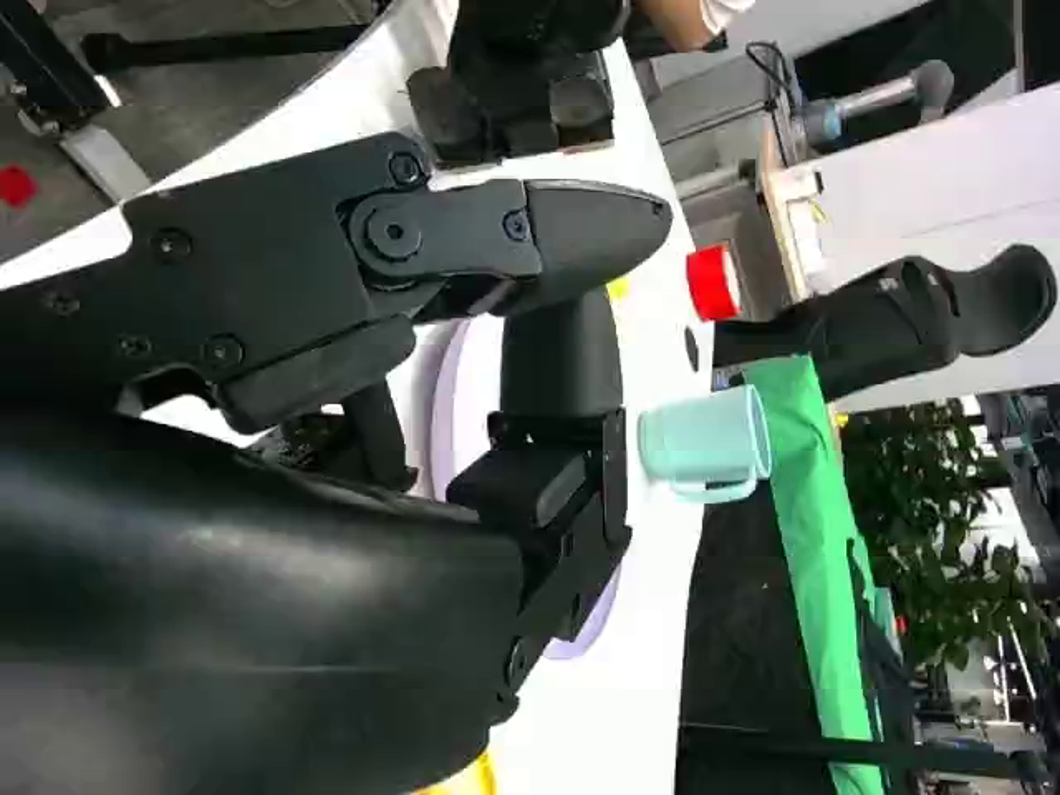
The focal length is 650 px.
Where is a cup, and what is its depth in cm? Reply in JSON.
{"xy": [704, 446], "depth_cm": 53.1}
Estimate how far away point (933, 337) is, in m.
1.268
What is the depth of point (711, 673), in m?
0.871
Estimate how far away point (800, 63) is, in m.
2.323
